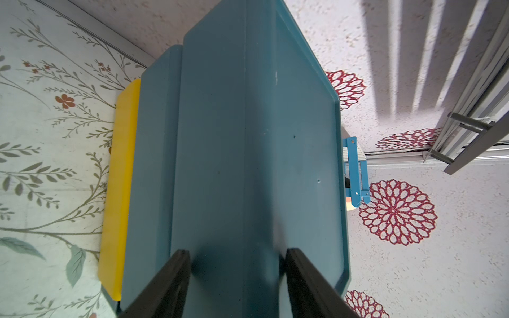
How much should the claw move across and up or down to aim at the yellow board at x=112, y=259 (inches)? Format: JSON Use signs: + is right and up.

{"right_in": -5, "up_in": -3}

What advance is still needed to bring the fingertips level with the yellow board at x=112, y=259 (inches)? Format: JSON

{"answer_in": 2}

